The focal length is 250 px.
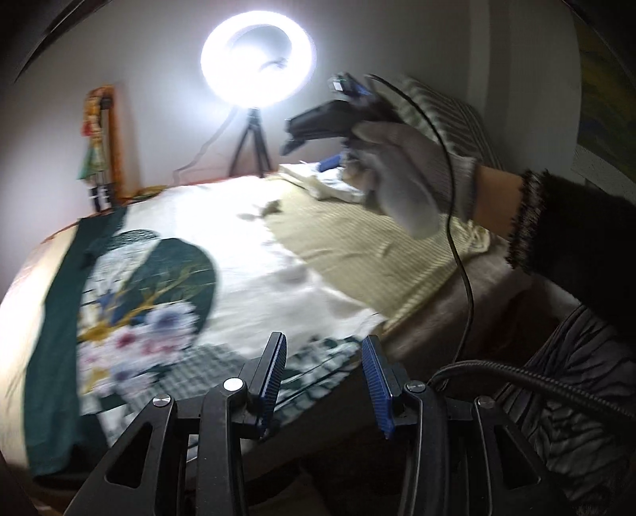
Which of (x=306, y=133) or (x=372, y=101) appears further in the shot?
(x=306, y=133)

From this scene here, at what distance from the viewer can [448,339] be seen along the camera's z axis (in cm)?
19.2

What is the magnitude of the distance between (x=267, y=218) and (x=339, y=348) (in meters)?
0.261

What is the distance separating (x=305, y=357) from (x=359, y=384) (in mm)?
45

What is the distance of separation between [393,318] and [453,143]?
2.275 ft

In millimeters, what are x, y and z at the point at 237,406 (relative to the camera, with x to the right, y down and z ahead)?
(-27, 44, 67)

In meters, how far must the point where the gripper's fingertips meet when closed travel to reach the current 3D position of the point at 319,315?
0.079

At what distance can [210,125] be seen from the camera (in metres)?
0.502

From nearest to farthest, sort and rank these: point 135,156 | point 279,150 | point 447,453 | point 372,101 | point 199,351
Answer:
point 447,453 → point 199,351 → point 372,101 → point 135,156 → point 279,150

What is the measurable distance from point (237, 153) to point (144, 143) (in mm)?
265

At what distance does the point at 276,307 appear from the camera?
21.6 cm

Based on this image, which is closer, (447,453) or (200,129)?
(447,453)

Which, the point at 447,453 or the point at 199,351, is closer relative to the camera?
the point at 447,453

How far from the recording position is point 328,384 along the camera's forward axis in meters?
0.152

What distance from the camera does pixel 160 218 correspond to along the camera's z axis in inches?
14.64

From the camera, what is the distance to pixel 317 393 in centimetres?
14.6

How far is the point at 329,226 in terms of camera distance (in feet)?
1.173

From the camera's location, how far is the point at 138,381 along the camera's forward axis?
0.136 meters

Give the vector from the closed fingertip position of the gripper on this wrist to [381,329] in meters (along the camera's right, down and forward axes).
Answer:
(0.050, 0.014, 0.060)

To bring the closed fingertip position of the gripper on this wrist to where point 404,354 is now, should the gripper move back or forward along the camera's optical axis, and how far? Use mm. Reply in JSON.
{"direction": "forward", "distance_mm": 41}

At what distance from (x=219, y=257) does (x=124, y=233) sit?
227mm

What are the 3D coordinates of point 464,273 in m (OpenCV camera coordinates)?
(0.163, 0.004, 0.241)

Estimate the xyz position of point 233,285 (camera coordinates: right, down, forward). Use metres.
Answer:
(-0.087, 0.016, 0.238)

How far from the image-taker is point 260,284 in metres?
0.242

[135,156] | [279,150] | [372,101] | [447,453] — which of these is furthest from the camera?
[279,150]

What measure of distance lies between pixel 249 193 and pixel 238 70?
340 millimetres

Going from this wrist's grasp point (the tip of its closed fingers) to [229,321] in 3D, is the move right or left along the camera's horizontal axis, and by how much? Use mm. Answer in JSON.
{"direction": "left", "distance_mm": 78}
